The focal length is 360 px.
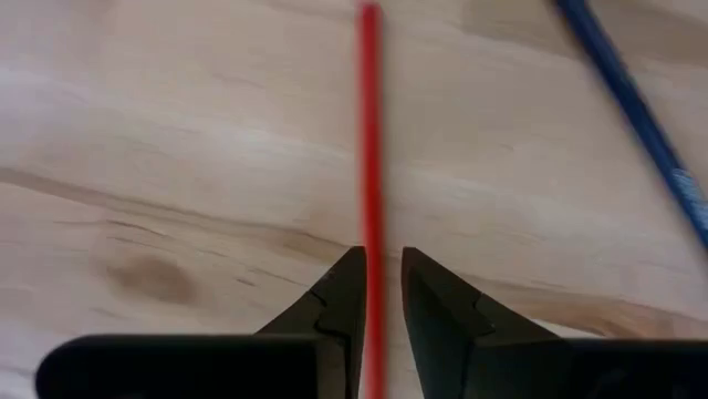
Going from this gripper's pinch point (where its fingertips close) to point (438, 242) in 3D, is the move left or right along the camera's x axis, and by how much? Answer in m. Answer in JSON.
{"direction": "right", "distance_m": 0.020}

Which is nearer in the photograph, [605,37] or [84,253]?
[605,37]

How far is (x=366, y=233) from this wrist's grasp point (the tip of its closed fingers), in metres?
0.026

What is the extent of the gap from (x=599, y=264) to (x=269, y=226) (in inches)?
4.83

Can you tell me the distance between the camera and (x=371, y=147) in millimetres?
130

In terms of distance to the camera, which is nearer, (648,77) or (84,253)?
(648,77)

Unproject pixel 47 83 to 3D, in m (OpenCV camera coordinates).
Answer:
(-0.119, -0.045, 0.136)

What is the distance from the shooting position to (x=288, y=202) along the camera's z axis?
0.442 ft

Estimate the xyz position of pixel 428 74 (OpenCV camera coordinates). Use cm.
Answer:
(2.6, -4.5, 12.6)

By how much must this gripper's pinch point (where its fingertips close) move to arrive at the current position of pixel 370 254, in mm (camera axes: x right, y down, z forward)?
(-5, 0, 25)

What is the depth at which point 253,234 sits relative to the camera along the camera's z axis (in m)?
0.137

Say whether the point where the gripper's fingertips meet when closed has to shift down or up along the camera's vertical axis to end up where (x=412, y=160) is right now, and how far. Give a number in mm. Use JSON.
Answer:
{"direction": "up", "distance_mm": 34}

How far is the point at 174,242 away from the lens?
14.0 cm

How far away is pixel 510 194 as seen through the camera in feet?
0.424

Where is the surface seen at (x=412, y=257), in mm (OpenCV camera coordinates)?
(15, 15, 97)

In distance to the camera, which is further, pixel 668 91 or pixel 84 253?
pixel 84 253

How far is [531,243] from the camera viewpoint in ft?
0.429

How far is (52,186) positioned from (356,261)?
5.16 inches

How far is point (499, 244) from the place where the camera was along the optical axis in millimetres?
131

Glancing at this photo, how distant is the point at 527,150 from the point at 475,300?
3.06 inches

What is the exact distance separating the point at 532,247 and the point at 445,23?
3.38 inches

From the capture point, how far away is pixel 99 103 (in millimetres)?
135

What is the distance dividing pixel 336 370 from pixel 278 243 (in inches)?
3.43

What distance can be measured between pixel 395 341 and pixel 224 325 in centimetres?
6.8

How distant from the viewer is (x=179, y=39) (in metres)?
0.131
